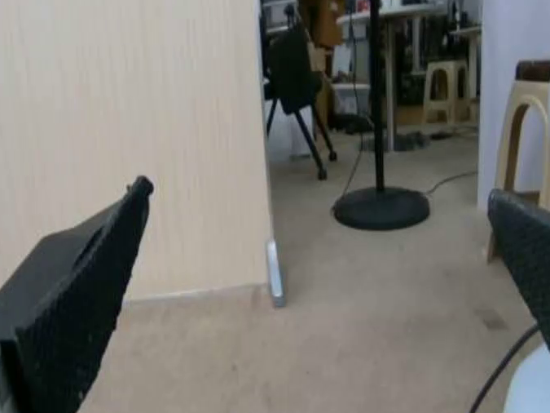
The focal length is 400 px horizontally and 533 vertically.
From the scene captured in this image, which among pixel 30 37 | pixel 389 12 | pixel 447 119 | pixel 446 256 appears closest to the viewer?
pixel 30 37

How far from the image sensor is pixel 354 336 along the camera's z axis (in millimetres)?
974

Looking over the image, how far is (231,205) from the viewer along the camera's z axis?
1.215 metres

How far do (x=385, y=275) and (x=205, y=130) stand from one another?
64.5cm

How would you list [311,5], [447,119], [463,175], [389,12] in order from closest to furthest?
[463,175] < [389,12] < [447,119] < [311,5]

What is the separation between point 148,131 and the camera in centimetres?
117.2

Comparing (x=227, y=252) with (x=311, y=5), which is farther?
(x=311, y=5)

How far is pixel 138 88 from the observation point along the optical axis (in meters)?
1.152

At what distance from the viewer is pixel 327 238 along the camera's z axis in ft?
5.041

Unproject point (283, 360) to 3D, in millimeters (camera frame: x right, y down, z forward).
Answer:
(22, 271, 931)

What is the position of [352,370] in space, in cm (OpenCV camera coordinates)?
(17.2, 27.2, 86.7)

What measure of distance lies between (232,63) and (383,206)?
32.78 inches

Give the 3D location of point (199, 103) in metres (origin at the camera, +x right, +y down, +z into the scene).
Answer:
(-0.218, -0.224, 1.164)

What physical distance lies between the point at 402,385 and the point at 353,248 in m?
0.650

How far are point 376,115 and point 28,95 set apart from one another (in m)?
1.231

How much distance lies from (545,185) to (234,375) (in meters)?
0.835

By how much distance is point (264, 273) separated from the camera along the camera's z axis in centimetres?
125.4

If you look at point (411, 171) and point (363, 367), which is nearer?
point (363, 367)

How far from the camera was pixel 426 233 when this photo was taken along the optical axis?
4.858 ft

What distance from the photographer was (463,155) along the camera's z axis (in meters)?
2.422

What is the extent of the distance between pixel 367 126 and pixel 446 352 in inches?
101.45

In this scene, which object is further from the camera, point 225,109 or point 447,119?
point 447,119

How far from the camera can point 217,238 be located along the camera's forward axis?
1231 millimetres
